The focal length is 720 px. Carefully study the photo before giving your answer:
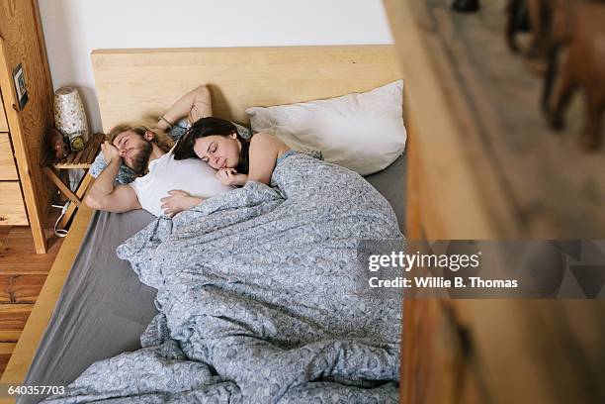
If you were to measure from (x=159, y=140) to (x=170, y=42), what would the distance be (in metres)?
0.42

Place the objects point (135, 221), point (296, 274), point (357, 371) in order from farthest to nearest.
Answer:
point (135, 221), point (296, 274), point (357, 371)

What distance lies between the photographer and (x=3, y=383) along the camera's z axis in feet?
6.26

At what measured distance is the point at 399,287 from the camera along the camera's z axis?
195cm

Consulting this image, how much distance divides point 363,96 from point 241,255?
1.04m

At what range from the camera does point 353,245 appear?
1998 mm

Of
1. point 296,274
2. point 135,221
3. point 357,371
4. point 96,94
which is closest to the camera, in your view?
point 357,371

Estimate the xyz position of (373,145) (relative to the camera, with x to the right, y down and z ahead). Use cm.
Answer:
(26, -21, 265)

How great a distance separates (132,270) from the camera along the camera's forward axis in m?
2.22

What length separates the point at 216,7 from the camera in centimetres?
277

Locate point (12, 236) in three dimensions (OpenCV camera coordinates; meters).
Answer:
(-1.18, 0.14, 2.94)

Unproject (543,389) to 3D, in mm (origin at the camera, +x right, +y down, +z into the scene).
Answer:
(103, 80, 310)

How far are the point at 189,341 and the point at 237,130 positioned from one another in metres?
0.97

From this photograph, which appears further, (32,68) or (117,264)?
(32,68)

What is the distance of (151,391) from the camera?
66.1 inches

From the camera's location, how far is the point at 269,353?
1607mm

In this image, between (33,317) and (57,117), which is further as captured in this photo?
(57,117)

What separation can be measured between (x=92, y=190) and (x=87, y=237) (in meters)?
0.17

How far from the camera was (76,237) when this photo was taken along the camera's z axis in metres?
2.53

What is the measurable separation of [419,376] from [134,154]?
2.05 m

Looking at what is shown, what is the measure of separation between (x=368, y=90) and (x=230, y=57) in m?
0.55

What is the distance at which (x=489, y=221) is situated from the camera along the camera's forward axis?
1.17ft

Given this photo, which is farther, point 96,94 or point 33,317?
point 96,94
